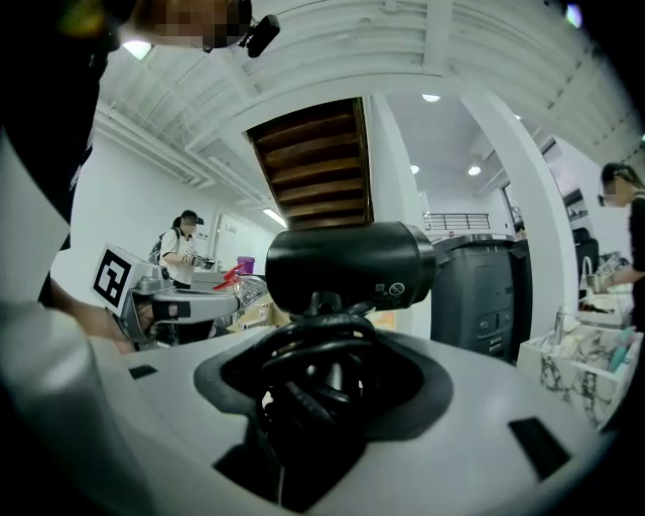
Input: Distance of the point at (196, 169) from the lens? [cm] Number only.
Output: 157.2
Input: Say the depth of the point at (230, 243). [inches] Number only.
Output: 108.0
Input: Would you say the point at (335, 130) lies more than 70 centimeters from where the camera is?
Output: yes
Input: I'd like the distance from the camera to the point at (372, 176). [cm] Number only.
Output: 192.8
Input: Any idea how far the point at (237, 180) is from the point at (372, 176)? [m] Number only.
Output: 2.078
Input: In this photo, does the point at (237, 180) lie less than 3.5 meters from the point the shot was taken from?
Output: yes
